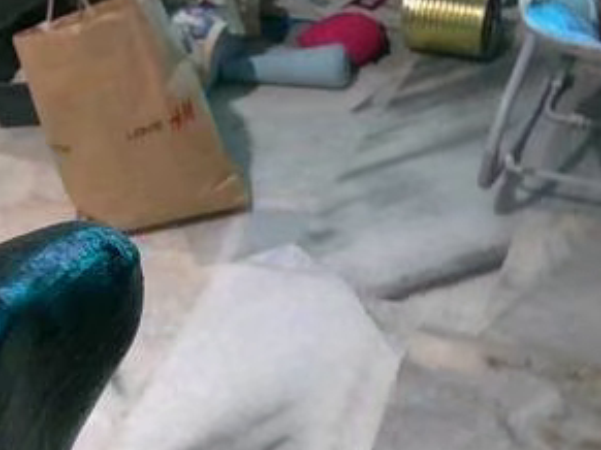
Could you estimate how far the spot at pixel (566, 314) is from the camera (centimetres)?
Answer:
About 114.0cm from the camera.
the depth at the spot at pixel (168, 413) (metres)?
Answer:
Roughly 1.075m from the viewpoint.
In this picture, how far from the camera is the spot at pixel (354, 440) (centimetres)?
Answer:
Estimated at 101.9cm.
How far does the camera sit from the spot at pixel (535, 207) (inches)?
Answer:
Depth: 51.8in.
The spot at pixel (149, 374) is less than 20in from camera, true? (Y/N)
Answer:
N.
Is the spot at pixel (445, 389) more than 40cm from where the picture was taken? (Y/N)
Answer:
Y.
